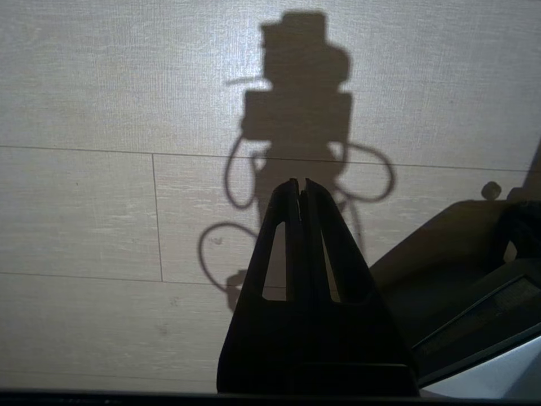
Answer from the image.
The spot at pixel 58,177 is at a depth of 0.491 m.
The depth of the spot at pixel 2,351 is 0.602 m.
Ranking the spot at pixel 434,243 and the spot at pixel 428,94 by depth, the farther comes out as the spot at pixel 434,243.
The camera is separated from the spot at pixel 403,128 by 0.464 m.
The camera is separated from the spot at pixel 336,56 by 0.434 m.
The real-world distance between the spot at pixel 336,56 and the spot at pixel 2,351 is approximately 0.696 m.
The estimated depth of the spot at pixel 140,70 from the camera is 0.441 m.
